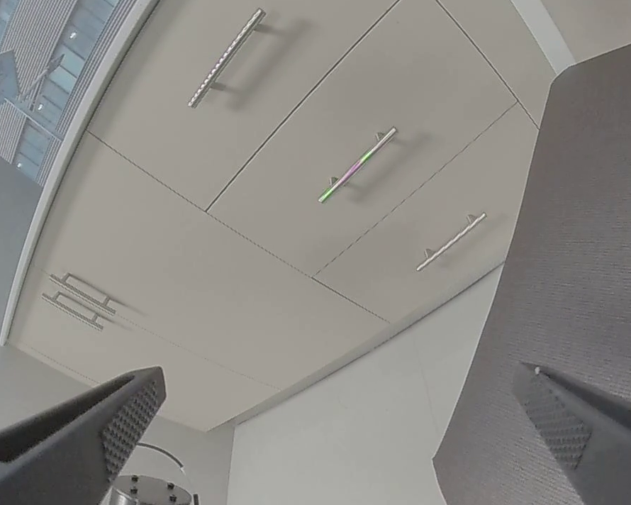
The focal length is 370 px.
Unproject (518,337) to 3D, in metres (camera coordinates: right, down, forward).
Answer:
(0.119, 0.054, 0.201)

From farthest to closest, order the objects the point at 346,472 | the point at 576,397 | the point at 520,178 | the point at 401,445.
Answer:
1. the point at 346,472
2. the point at 401,445
3. the point at 520,178
4. the point at 576,397

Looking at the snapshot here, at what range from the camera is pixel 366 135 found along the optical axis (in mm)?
482

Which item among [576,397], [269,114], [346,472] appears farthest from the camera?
[346,472]

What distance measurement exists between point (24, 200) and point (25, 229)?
126 mm

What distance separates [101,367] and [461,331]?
0.901 metres

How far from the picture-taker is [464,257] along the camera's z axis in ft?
2.117

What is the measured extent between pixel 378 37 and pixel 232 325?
1.986 feet

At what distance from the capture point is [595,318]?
165 millimetres

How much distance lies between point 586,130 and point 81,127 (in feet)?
1.945

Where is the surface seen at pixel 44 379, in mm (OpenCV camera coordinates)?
(-752, 377, 891)

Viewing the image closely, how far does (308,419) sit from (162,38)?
95.3 centimetres

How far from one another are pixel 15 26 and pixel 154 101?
773 millimetres

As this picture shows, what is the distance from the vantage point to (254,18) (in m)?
0.353

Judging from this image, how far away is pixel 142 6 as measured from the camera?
0.346 meters

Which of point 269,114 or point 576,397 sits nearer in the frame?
point 576,397

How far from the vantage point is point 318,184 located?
0.536 meters

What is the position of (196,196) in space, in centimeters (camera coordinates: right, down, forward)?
(-18.4, -8.2, 54.9)

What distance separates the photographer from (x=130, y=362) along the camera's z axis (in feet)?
2.894

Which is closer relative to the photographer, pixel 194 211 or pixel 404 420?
pixel 194 211

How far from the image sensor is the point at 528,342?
7.62 inches

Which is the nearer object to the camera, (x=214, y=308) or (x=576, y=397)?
(x=576, y=397)

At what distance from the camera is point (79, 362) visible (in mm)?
895
